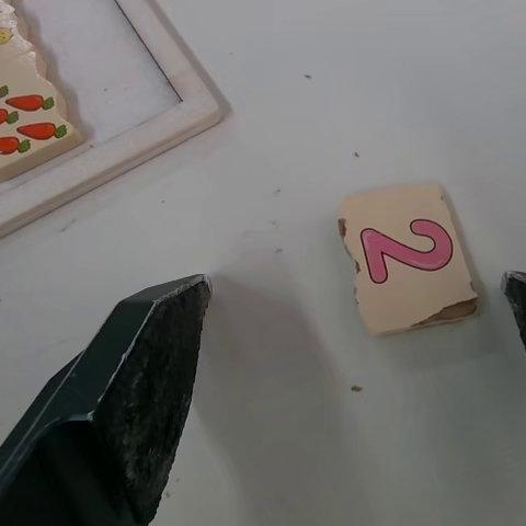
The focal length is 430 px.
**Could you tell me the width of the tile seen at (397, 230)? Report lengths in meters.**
approx. 0.025 meters

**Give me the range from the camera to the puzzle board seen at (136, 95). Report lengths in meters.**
approx. 0.125 meters

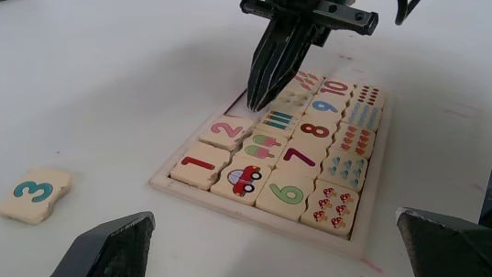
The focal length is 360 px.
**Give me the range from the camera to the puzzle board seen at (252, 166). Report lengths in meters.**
approx. 0.233 meters

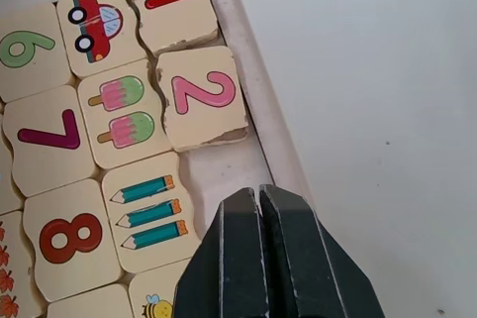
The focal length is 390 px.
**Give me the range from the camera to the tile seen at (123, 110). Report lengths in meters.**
approx. 0.138 meters

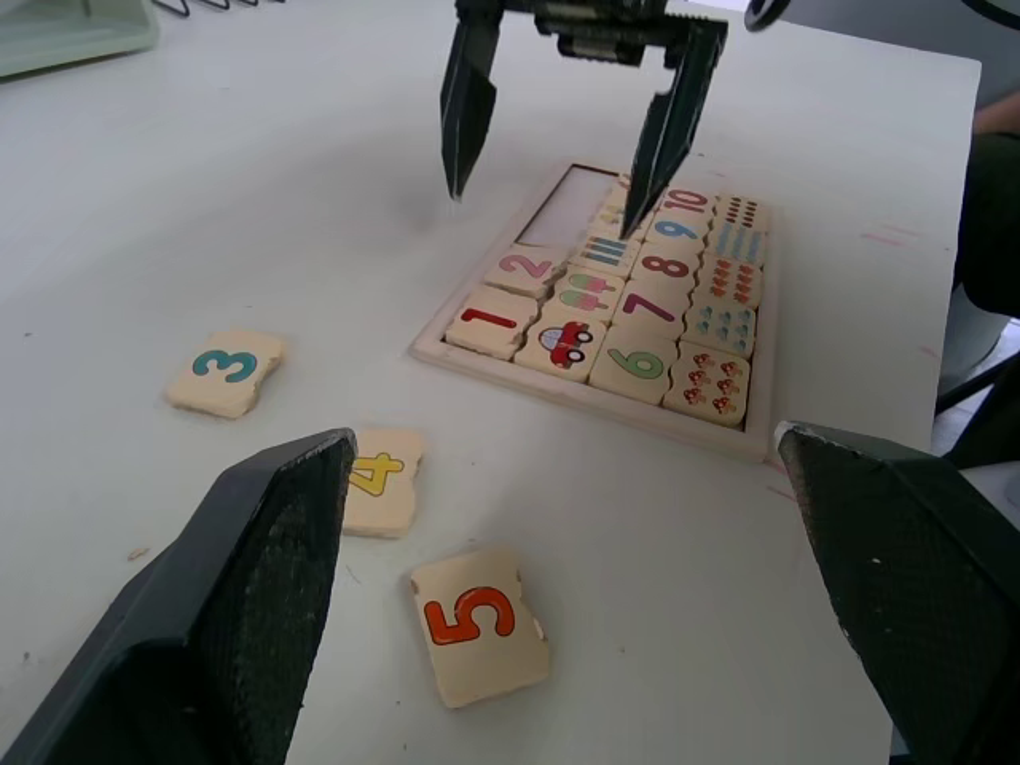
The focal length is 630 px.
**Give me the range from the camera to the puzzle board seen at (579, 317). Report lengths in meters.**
approx. 0.252 meters

